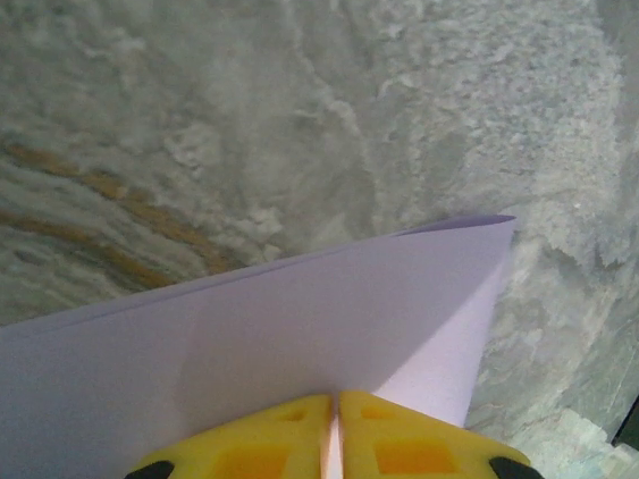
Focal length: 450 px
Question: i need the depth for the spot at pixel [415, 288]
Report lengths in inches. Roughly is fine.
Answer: approximately 4 in

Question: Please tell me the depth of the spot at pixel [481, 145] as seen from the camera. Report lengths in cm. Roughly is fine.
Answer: approximately 9 cm

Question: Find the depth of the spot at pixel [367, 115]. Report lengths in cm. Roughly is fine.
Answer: approximately 7 cm

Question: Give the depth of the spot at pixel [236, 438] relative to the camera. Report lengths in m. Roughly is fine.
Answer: approximately 0.07 m

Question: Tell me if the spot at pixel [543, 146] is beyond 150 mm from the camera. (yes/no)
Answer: no

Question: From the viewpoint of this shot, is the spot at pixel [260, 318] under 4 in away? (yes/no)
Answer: yes

